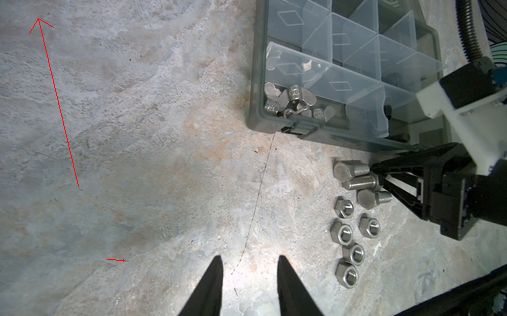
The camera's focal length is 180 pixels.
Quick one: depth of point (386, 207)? 266 mm
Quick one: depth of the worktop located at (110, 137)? 166 mm
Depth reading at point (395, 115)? 286 mm
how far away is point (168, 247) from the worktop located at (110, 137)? 112 mm
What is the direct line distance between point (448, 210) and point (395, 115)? 167 mm
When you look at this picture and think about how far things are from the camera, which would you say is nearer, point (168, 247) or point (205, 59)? point (168, 247)
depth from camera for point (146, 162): 173 mm
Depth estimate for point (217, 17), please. 219 mm
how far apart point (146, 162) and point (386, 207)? 324 mm
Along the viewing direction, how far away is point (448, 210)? 171 mm
